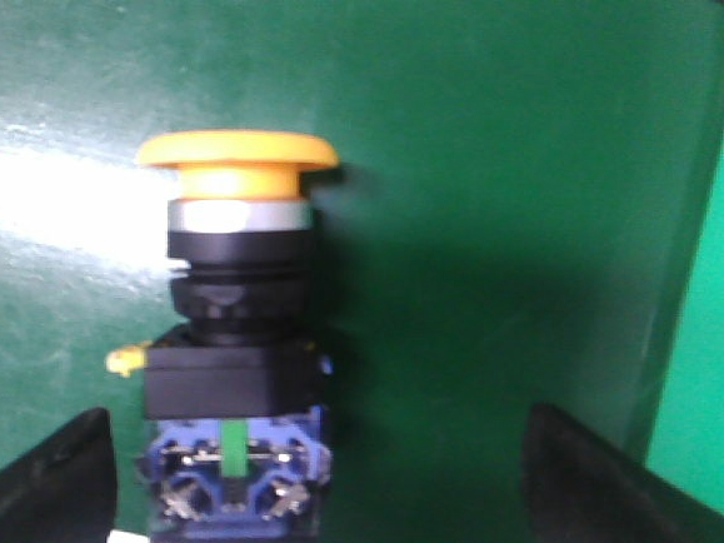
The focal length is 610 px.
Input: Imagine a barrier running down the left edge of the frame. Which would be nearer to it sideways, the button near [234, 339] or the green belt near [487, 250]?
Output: the button
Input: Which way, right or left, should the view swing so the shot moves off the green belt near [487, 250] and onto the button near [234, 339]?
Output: left
